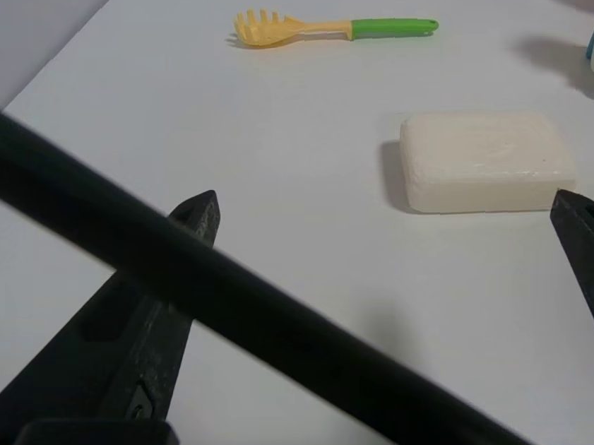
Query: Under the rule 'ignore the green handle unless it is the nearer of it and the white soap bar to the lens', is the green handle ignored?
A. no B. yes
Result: B.
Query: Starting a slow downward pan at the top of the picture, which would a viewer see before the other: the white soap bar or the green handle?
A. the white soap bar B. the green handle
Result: B.
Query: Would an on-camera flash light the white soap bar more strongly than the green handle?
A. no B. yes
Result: B.
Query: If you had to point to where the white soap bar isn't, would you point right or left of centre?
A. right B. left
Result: B.
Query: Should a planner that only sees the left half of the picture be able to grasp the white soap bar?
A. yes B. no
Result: B.
